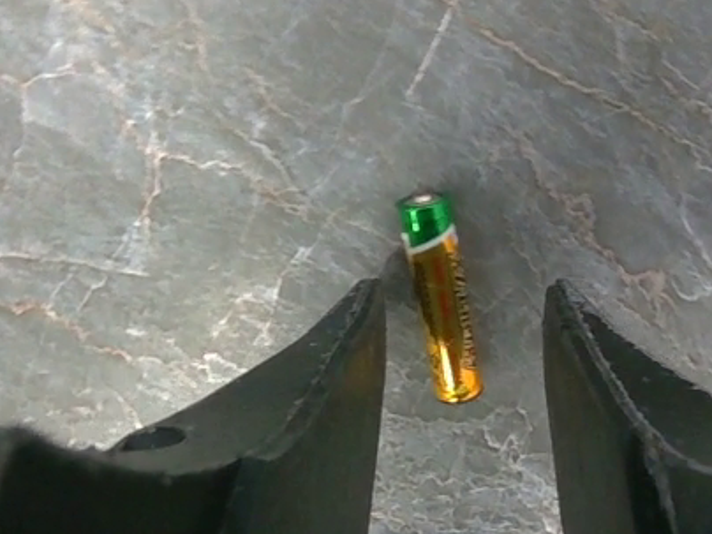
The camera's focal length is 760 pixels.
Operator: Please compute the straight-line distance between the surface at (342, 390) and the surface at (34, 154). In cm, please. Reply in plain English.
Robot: Roughly 8cm.
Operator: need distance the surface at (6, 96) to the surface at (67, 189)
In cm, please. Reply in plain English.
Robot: My estimate is 2cm.
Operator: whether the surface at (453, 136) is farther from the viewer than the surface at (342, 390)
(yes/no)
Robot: Yes
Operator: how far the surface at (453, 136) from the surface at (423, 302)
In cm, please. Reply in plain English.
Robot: They're about 3cm apart.
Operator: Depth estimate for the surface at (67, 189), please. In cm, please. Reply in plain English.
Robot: 15cm.
